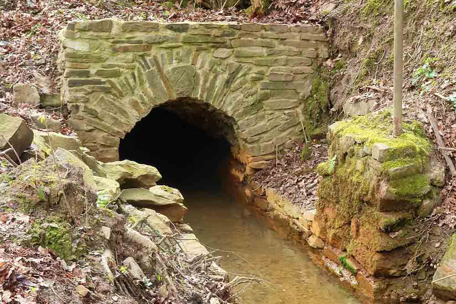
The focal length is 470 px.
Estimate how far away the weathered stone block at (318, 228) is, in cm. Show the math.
Endpoints: (316, 213), (325, 240)
Actual size ≈ 32.1 cm
Size in the image = √((325 − 316)² + (240 − 213)²) = 28 px
Distance = focal length × actual size ÷ size in the image = 470 × 32.1 ÷ 28 = 538.8 cm
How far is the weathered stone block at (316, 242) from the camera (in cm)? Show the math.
Endpoints: (307, 238), (323, 246)
Actual size ≈ 20.4 cm
Size in the image = √((323 − 307)² + (246 − 238)²) = 18 px
Distance = focal length × actual size ÷ size in the image = 470 × 20.4 ÷ 18 = 532.7 cm
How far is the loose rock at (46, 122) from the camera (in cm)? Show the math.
Endpoints: (31, 119), (61, 124)
Actual size ≈ 38.8 cm
Size in the image = √((61 − 31)² + (124 − 119)²) = 30 px
Distance = focal length × actual size ÷ size in the image = 470 × 38.8 ÷ 30 = 607.9 cm
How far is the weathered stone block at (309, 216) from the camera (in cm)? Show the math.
Endpoints: (302, 214), (315, 214)
Actual size ≈ 15.1 cm
Size in the image = 315 − 302 = 13 px
Distance = focal length × actual size ÷ size in the image = 470 × 15.1 ÷ 13 = 545.9 cm
